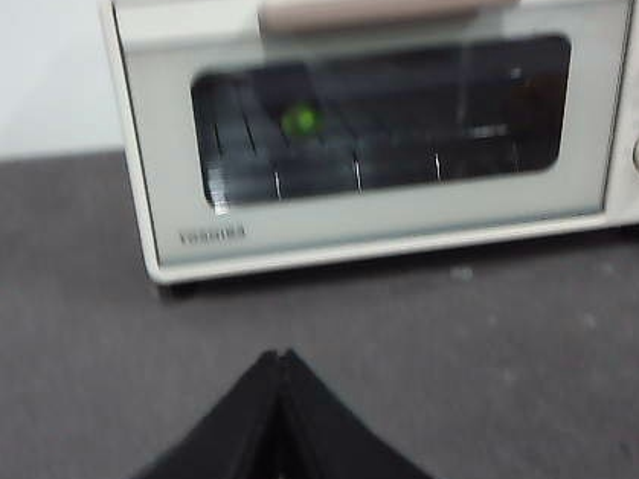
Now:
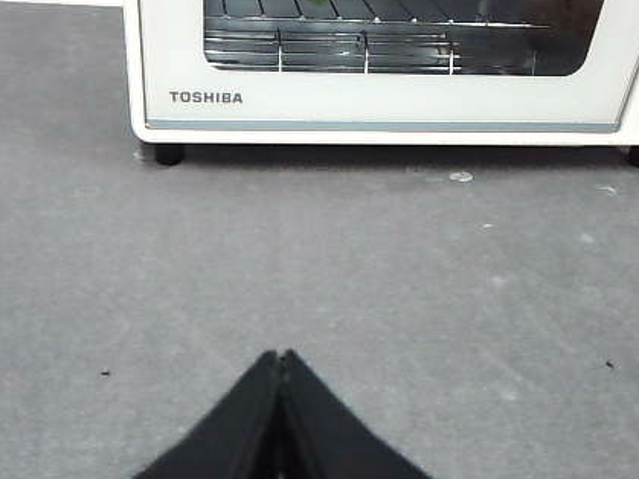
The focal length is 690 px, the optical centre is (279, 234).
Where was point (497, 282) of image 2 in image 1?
[508, 377]
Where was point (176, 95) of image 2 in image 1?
[184, 237]
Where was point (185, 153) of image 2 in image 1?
[198, 290]
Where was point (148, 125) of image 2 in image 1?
[162, 268]
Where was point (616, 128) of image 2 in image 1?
[602, 212]
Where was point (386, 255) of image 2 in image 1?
[398, 363]
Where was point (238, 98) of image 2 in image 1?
[242, 232]
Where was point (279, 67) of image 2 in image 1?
[278, 197]
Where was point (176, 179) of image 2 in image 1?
[193, 314]
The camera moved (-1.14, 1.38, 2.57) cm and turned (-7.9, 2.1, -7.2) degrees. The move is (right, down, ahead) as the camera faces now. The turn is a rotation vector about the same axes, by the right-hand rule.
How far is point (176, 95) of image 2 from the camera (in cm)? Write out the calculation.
In image 1: (184, 237)
Lens distortion: small
With the camera's turn undone = (184, 237) rotated by (7.9, -2.1, 7.2) degrees = (163, 127)
Shift in y = 127 − 95 = 32 px
Pixels from centre = 127 − 234 = -107 px
Depth = (focal length × move down − pixels from centre × move ahead) / shift = (690 × 1.38 − (-107) × 2.57) / 32 = (952.2 − (-274.99)) / 32 = 1227.19 / 32 = 38.3 cm
